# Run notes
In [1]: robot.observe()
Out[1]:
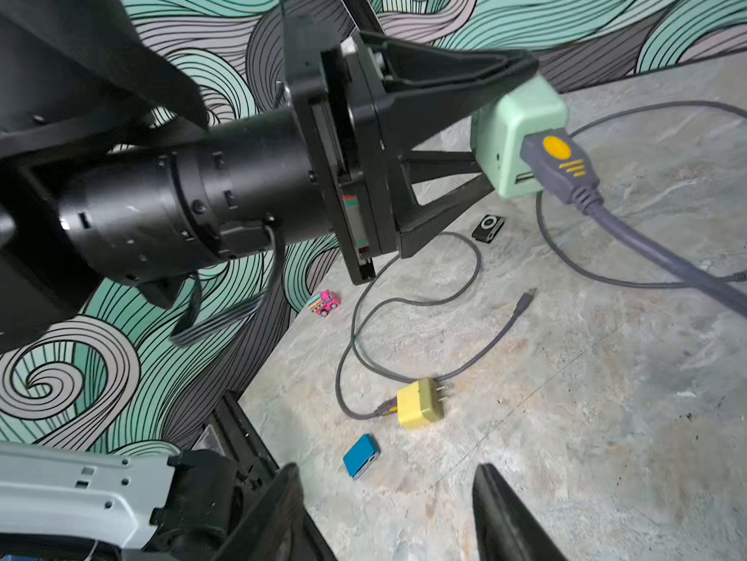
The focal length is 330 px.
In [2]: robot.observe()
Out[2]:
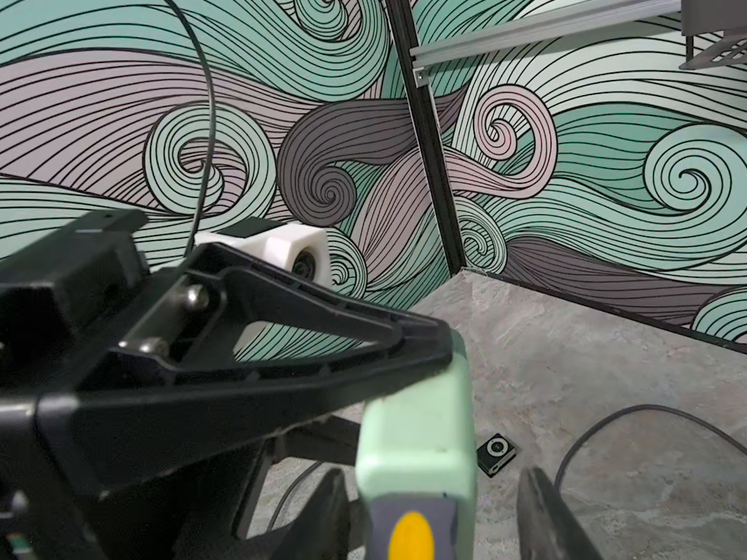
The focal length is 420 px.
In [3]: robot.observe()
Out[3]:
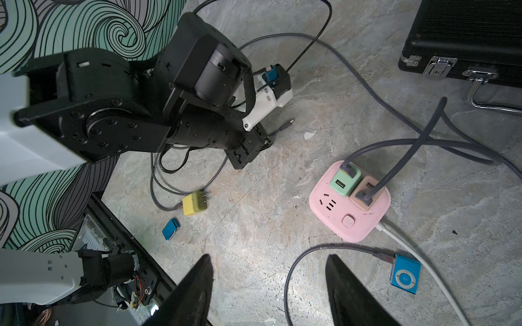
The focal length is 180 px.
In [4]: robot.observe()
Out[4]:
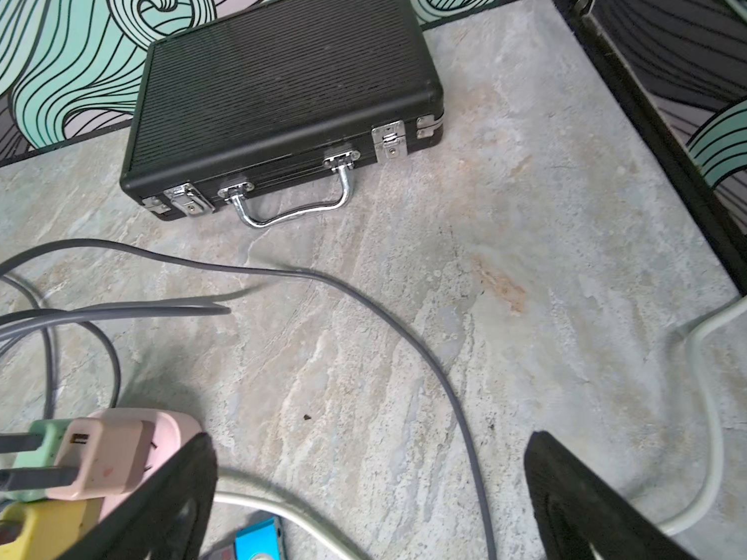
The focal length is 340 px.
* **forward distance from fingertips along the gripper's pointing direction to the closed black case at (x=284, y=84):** 29 cm
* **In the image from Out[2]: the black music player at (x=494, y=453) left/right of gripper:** Right
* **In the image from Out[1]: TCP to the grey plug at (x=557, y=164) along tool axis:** 7 cm
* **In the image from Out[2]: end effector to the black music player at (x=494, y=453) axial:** 26 cm
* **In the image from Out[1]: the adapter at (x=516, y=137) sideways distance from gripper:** 5 cm to the right
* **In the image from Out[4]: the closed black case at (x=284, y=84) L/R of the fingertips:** Left
